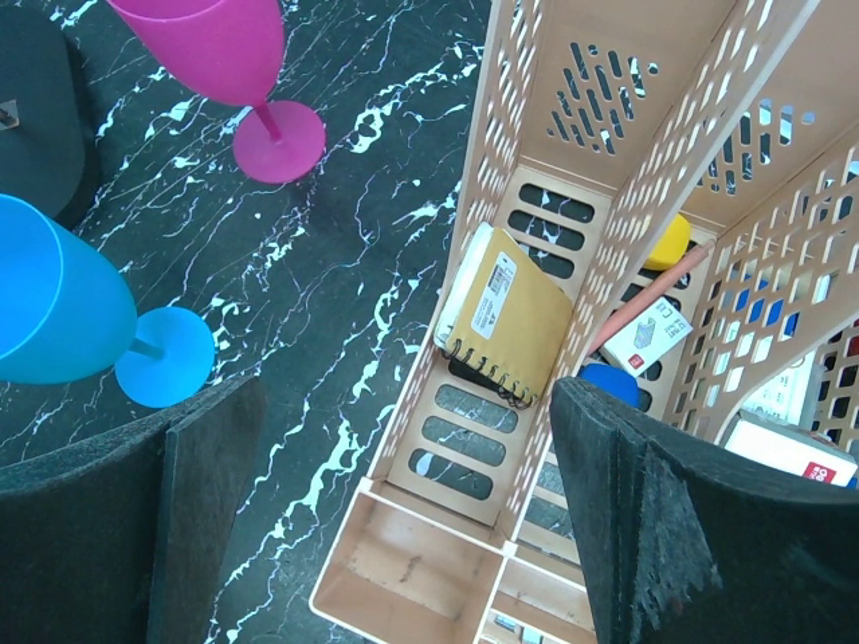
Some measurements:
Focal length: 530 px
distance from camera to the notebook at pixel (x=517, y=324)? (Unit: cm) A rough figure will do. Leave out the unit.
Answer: 33
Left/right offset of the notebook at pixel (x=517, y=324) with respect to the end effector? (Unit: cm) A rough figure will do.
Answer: right: 6
